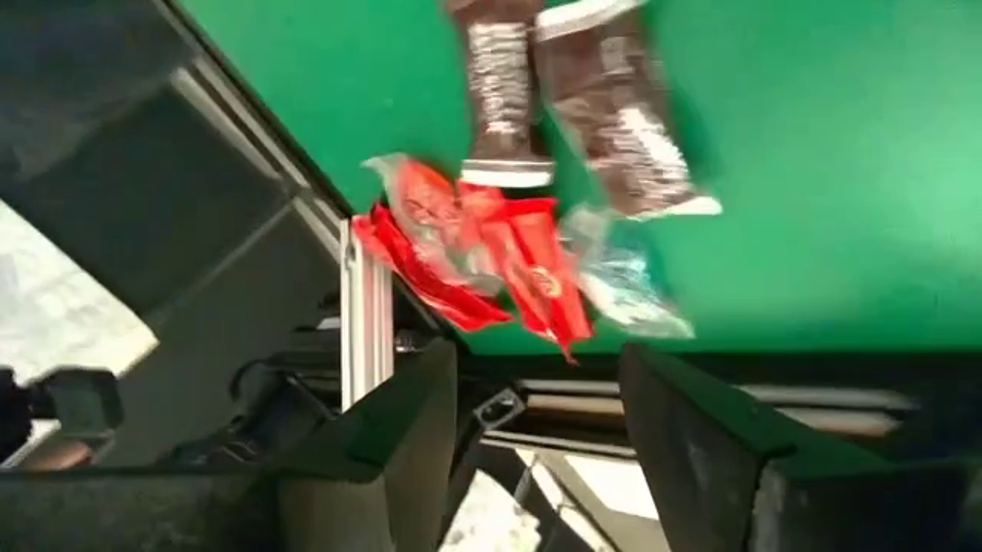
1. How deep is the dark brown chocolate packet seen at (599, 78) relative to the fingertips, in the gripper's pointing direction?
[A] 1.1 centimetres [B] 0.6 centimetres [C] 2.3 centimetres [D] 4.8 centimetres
[D] 4.8 centimetres
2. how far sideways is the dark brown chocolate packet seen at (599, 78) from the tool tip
right 1.6 centimetres
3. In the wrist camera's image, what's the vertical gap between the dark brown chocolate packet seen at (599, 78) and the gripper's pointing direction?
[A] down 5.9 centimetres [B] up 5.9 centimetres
[B] up 5.9 centimetres
